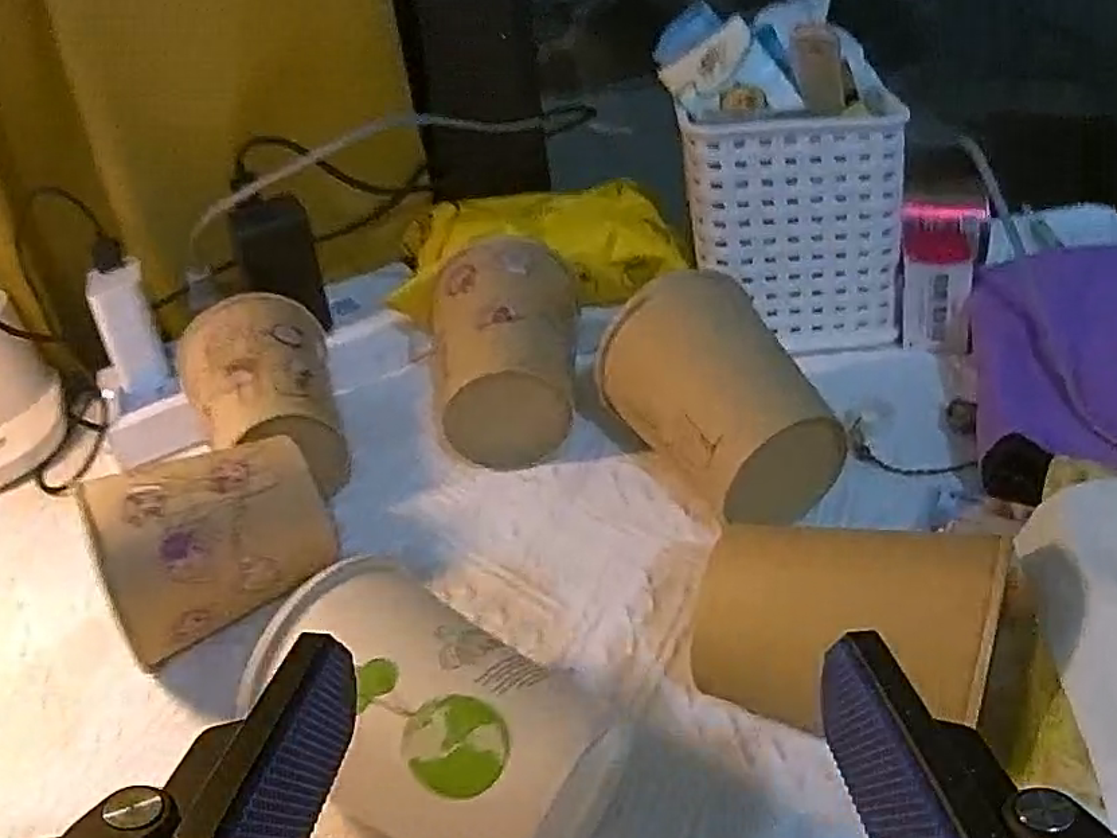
Query: Would sliding the brown cup at (x=692, y=365) leftward in the image start closing the horizontal gap to the printed cup at (x=483, y=760)?
Result: Yes
Query: Which of the printed cup at (x=483, y=760) or the brown cup at (x=692, y=365) would come nearer the other if slid leftward in the camera's view?
Result: The brown cup
Query: Ignoring the half of the frame that the white basket at (x=789, y=201) is in, which half remains to look at, left or right?
Result: Left
